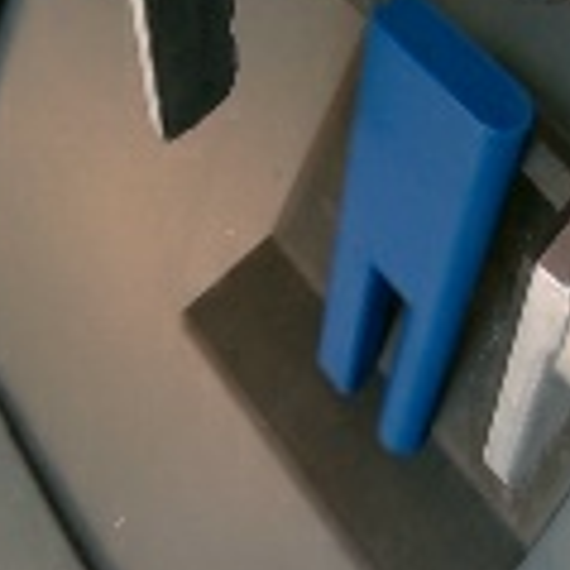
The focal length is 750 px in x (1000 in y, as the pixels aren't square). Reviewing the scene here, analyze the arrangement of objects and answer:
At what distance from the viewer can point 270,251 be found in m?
0.27

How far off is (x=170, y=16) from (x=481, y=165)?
2.68 inches

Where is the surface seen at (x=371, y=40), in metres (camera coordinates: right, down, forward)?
(0.019, -0.040, 0.170)

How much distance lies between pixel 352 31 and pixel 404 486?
11.5 cm

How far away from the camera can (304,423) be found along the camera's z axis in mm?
236

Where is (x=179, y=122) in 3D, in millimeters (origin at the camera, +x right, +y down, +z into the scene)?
(-23, -27, 169)

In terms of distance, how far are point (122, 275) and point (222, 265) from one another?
0.05m

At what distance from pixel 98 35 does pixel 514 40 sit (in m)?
0.18

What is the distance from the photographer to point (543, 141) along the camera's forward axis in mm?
181

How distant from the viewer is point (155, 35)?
0.15 meters

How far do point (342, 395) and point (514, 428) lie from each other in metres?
0.13

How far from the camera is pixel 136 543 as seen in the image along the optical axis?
1.055 ft

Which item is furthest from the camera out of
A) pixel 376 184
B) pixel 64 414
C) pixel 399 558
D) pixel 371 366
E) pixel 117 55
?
pixel 64 414

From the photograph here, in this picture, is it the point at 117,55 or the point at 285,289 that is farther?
the point at 117,55

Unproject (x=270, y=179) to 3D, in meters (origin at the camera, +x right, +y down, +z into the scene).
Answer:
(-0.005, -0.028, 0.278)

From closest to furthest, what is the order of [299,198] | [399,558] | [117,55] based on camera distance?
[399,558], [299,198], [117,55]

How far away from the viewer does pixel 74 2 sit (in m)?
0.33

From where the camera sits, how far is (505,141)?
156 millimetres

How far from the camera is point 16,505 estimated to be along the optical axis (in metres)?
0.34

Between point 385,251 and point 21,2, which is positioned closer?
point 385,251

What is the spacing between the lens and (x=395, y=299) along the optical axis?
0.23 m

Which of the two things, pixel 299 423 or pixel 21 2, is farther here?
pixel 21 2

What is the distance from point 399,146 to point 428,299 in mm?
31
